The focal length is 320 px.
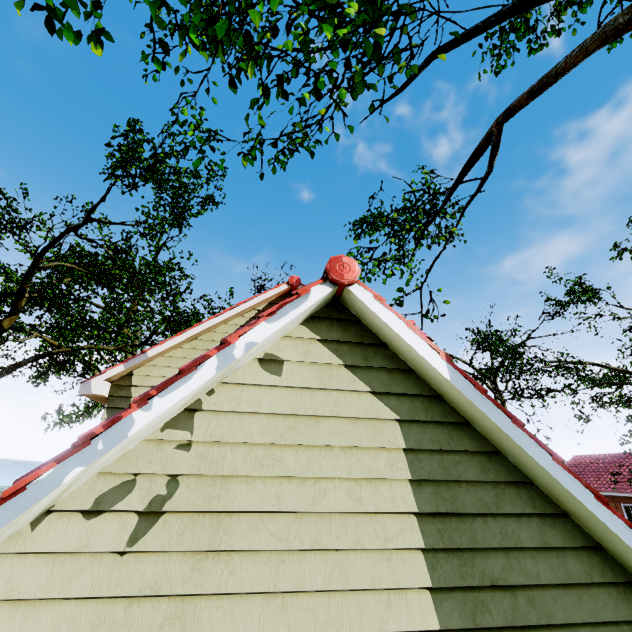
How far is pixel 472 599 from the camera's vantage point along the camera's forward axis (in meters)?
2.50

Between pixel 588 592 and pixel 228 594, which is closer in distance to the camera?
pixel 228 594

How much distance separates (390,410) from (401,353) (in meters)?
0.58

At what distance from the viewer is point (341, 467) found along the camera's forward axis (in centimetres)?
275

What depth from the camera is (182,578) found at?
2260 millimetres

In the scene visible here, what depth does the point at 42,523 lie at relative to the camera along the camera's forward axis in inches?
89.3

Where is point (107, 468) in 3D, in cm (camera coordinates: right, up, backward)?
(-161, -118, -246)

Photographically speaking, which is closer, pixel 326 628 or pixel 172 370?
pixel 326 628

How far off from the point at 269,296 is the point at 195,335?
2131mm

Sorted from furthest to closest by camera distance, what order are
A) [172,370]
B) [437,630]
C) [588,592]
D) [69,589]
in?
1. [172,370]
2. [588,592]
3. [437,630]
4. [69,589]

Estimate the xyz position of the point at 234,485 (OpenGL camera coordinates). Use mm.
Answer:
(-656, -1367, -2565)

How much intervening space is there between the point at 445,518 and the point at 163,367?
6.88 metres

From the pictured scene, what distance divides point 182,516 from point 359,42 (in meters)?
7.70

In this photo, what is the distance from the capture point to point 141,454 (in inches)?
100

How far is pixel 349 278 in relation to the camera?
319 centimetres

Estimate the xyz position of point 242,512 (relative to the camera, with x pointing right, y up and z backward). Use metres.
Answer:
(-0.58, -1.54, -2.50)

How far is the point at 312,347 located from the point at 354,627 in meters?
2.15

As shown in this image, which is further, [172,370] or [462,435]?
[172,370]

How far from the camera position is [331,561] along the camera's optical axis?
2.46 metres

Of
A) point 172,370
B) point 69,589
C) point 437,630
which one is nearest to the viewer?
point 69,589

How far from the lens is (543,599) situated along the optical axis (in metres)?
2.58

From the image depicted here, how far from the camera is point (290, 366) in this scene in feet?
10.1

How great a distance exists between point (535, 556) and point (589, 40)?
399 inches
